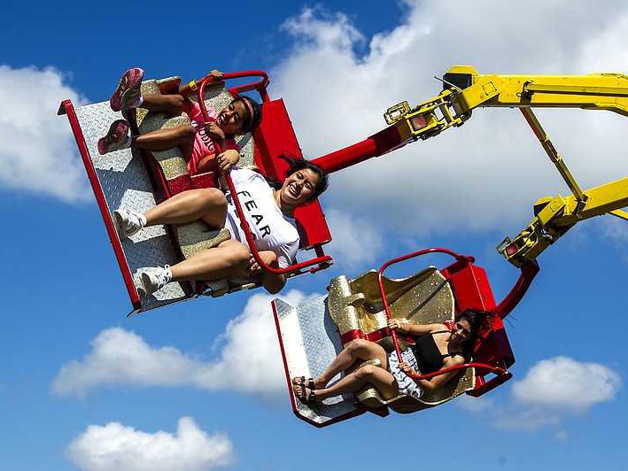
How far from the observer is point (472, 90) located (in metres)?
9.49

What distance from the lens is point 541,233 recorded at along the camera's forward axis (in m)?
10.1

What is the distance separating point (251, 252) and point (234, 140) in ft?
5.33

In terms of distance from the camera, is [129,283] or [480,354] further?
[480,354]

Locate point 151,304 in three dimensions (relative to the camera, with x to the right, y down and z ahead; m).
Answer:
(-1.41, 0.59, 8.88)

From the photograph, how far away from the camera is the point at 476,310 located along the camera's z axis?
405 inches

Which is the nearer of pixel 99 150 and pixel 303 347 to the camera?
pixel 99 150

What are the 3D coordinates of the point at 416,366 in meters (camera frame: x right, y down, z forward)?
(1.01, 1.30, 10.11)

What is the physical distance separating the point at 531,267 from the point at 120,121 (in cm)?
430

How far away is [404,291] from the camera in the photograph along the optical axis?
11106 millimetres

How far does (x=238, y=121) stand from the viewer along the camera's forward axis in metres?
9.60

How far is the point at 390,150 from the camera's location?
33.0 feet

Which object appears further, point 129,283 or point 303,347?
point 303,347

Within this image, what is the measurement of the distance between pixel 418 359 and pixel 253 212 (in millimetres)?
2238

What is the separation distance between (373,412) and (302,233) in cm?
190

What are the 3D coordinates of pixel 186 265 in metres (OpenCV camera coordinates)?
(-1.08, 0.25, 8.65)

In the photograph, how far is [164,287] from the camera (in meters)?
9.02

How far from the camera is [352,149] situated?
10.1m

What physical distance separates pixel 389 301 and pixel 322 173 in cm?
211

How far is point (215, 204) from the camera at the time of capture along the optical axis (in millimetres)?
8971

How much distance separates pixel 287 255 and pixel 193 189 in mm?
1141
